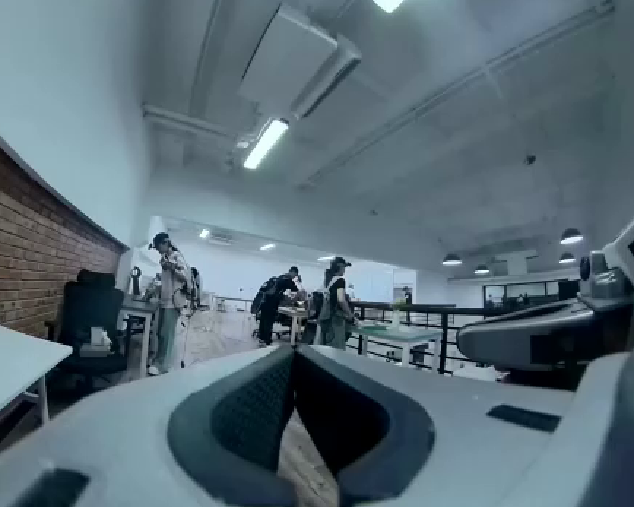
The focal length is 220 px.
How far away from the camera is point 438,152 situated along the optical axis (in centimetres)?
326.4

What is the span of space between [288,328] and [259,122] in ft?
13.933

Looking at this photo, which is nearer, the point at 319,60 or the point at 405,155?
the point at 319,60

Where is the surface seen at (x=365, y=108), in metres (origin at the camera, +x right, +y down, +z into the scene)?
(0.677, -1.864, 2.512)

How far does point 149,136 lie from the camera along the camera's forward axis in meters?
2.171

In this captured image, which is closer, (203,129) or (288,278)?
(203,129)

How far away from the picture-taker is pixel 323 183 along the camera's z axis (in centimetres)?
445.5

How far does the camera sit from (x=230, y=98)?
7.113 feet

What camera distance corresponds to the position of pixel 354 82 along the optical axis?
2122 millimetres

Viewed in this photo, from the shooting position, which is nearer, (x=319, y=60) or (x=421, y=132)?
(x=319, y=60)

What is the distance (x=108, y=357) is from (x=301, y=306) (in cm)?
341.5

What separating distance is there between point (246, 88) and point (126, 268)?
122.63 inches

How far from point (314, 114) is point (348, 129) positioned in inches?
21.94

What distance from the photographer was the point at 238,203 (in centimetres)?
381.2

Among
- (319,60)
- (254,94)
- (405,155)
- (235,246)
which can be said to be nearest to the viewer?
(319,60)

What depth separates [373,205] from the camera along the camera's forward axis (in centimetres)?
530.9

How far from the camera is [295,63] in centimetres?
133.2

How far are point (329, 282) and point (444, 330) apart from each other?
1572 mm

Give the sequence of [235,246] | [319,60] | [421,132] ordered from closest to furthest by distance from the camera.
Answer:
[319,60] < [421,132] < [235,246]

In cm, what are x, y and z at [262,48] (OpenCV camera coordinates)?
(-35.8, -148.0, 117.6)

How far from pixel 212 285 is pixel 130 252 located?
226.7 centimetres

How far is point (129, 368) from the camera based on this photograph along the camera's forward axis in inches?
67.84

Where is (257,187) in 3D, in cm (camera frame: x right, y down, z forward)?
(-114.1, -128.3, 404.1)
